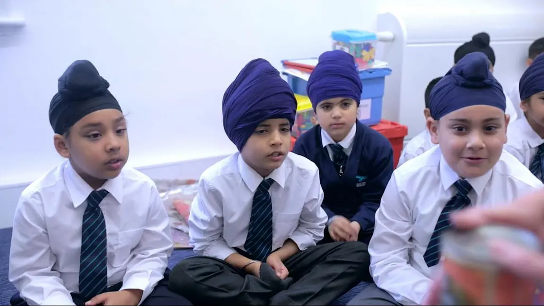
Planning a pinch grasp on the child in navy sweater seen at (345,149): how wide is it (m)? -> 0.3 m
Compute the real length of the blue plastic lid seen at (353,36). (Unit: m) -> 0.2 m
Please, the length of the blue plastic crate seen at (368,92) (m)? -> 0.4 m
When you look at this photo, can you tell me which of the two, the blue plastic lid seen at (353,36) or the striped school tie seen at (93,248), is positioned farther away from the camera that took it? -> the blue plastic lid
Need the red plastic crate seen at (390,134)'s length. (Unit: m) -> 0.5 m
